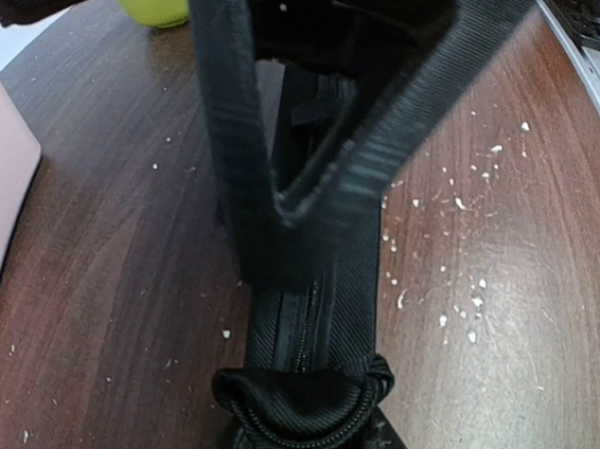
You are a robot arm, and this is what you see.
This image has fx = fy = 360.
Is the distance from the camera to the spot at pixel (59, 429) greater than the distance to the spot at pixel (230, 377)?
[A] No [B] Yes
[B]
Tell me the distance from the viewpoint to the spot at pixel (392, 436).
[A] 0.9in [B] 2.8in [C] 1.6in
[B]
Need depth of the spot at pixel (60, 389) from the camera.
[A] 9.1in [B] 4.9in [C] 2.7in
[B]
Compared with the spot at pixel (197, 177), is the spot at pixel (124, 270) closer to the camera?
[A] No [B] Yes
[B]
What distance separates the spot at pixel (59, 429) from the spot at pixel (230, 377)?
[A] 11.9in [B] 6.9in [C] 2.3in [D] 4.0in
[D]
